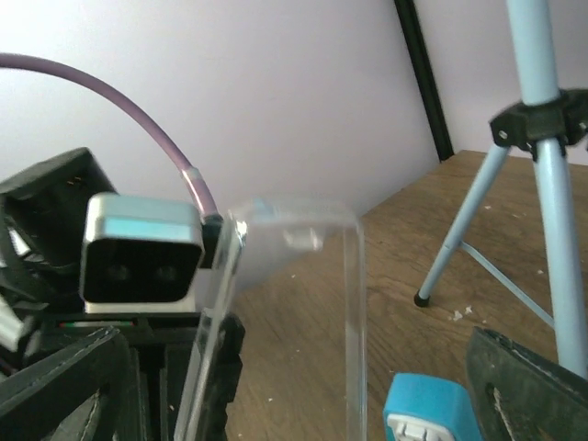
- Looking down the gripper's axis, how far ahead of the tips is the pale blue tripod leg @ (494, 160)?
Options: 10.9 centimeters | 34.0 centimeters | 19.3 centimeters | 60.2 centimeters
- 19.3 centimeters
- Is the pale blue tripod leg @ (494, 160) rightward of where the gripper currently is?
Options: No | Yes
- Yes
